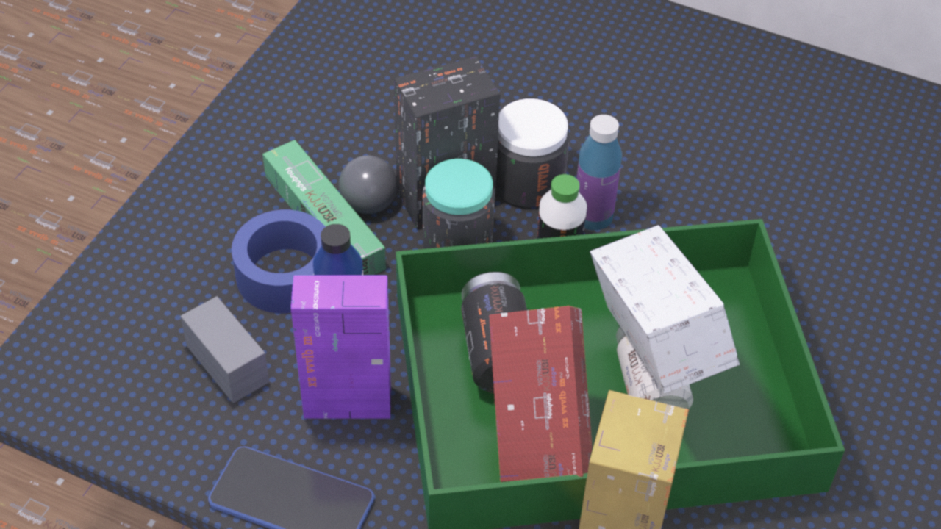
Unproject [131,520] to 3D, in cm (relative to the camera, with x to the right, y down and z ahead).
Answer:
(-50.8, 38.3, 217.3)

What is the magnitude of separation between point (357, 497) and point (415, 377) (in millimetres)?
130

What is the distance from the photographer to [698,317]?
134.2cm

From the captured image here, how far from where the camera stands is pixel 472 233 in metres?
1.569

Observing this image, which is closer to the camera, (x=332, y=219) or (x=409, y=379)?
(x=409, y=379)

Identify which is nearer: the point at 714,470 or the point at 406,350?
the point at 714,470

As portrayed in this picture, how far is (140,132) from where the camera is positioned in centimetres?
270.3

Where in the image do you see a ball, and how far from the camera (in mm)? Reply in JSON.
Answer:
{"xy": [367, 184], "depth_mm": 1624}

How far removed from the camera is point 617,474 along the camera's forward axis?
1.204 metres

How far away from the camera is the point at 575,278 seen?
5.266 feet

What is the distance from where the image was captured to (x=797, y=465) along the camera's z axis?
1.397 meters

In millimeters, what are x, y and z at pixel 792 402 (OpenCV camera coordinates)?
(335, 144, 1510)

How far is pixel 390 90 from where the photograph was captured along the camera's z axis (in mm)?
1808

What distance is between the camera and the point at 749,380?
1528 mm

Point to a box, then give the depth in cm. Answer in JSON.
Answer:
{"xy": [443, 125], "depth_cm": 154.8}

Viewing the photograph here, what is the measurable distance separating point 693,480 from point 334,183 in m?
0.572

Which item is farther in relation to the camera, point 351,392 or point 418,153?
point 418,153

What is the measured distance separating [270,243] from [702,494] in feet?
1.813

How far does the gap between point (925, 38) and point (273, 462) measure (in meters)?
0.964
